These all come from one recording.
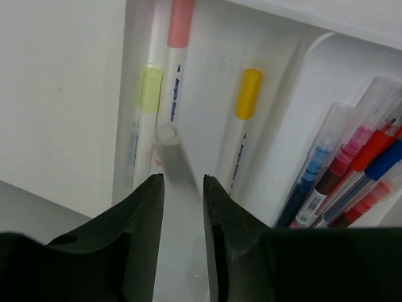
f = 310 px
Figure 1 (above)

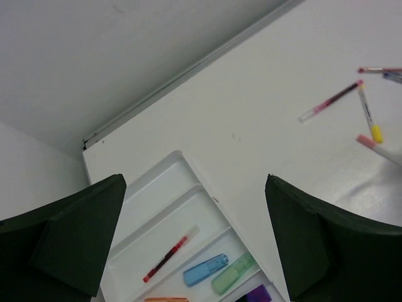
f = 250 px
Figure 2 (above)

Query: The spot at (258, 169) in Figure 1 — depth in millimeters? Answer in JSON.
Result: {"answer_mm": 224}
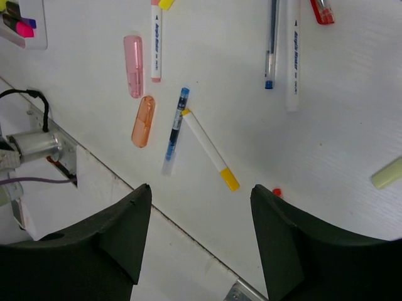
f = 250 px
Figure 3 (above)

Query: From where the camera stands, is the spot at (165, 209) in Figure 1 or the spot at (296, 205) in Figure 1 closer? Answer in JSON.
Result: {"answer": "spot at (296, 205) in Figure 1"}
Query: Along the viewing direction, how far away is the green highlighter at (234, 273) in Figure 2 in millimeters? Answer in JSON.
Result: {"answer_mm": 406}
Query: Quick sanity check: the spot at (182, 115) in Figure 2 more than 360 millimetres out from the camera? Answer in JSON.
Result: {"answer": true}
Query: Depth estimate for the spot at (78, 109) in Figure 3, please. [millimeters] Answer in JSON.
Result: {"answer_mm": 482}
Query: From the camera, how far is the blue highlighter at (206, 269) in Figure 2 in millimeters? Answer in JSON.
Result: {"answer_mm": 422}
